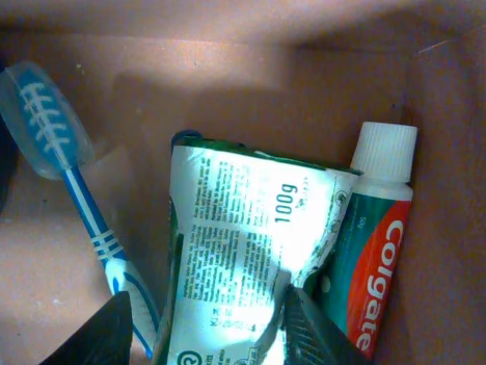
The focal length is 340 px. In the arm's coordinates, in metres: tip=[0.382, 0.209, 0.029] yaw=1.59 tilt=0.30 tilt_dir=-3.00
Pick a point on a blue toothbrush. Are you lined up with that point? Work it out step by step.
Blue toothbrush: pixel (45, 126)
Going straight down, the gripper lands at: (194, 310)
Offset right in the picture ≈ -0.046 m
Offset up in the picture ≈ 0.052 m
Picture right, in the arm's axes = (cos(yaw), sin(yaw)) = (cos(1.59), sin(1.59)) = (-0.019, 1.000)
Picture up, in the arm's axes = (-sin(yaw), cos(yaw)) = (-1.000, -0.019)
Move = offset right × picture right + offset up × picture up = -0.046 × (-0.019, 1.000) + 0.052 × (-1.000, -0.019) = (-0.051, -0.047) m
Goal = tip + move = (0.382, 0.209) + (-0.051, -0.047) = (0.331, 0.162) m
Distance to move = √((-0.051)² + (-0.047)²) = 0.069 m
Lined up (within 0.02 m)? 0.069 ≥ 0.02, so no
